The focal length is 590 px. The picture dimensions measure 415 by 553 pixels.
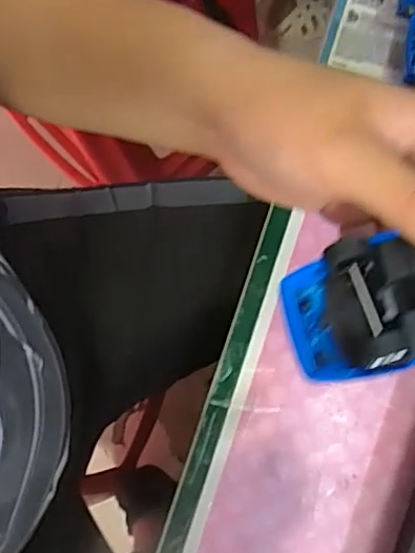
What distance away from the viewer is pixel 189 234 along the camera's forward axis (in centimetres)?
53.4

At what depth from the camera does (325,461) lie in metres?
0.370

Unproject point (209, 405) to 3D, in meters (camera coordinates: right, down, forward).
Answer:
(0.002, 0.083, 0.383)

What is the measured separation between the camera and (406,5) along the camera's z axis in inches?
15.32

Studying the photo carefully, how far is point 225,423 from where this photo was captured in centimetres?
38.1

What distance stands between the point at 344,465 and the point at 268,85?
0.804 ft

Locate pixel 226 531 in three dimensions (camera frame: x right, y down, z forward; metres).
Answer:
(0.012, 0.158, 0.371)

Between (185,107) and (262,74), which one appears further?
(185,107)

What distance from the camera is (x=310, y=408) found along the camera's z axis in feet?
1.237

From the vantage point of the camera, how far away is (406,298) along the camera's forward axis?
23.9 cm

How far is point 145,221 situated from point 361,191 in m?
0.329

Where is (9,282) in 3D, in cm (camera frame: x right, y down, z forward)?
(-14.8, 0.4, 45.6)

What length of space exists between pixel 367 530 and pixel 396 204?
24.0 cm

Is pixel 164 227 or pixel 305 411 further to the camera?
pixel 164 227

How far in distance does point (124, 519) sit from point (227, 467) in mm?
645

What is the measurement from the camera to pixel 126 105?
0.291 metres

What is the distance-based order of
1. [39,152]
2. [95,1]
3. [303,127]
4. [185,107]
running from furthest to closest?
1. [39,152]
2. [95,1]
3. [185,107]
4. [303,127]

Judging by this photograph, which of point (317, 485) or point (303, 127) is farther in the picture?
point (317, 485)

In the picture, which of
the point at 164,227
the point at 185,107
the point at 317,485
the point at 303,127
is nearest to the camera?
the point at 303,127

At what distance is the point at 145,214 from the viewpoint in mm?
525

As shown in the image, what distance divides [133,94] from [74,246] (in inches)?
10.49

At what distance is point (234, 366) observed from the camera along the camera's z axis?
386mm

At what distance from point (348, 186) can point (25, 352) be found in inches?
10.95
